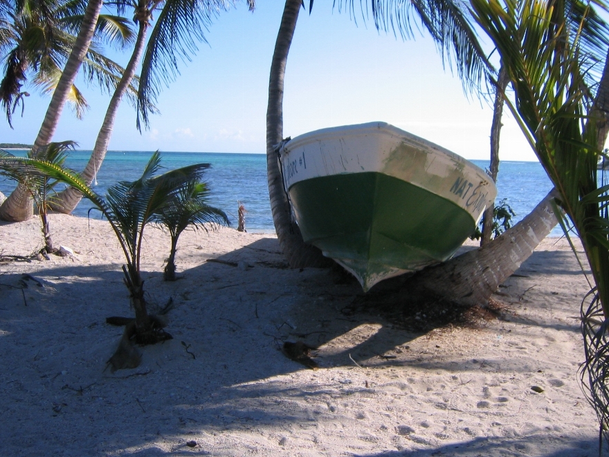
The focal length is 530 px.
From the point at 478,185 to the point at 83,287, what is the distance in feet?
14.9

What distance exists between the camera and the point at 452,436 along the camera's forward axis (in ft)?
10.9

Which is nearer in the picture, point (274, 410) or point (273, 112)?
point (274, 410)

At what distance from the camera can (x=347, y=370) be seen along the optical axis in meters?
4.49

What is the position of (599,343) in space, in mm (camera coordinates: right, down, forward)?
(1102, 428, 1965)

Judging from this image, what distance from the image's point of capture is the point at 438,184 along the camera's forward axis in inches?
195

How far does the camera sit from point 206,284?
6624 millimetres

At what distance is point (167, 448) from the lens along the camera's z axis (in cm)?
304

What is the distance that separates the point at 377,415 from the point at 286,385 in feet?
2.57

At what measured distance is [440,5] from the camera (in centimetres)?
614

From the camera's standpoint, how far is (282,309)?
5.75m

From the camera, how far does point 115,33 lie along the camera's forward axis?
1340 centimetres

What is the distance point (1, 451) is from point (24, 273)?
3.78m

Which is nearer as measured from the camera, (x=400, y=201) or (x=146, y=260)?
(x=400, y=201)

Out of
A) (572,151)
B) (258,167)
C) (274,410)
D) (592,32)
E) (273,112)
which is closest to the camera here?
(572,151)

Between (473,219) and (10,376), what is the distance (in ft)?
14.8

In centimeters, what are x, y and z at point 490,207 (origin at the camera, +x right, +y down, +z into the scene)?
(247, -28, 702)

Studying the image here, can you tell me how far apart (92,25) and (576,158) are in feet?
30.0

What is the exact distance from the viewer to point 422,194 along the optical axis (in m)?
4.90

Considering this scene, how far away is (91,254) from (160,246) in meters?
1.13

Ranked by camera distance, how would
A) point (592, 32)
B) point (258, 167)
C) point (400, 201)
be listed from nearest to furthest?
point (592, 32) < point (400, 201) < point (258, 167)

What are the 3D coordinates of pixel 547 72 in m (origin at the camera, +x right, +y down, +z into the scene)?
(0.99, -0.64, 2.16)

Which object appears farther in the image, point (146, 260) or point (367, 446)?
point (146, 260)
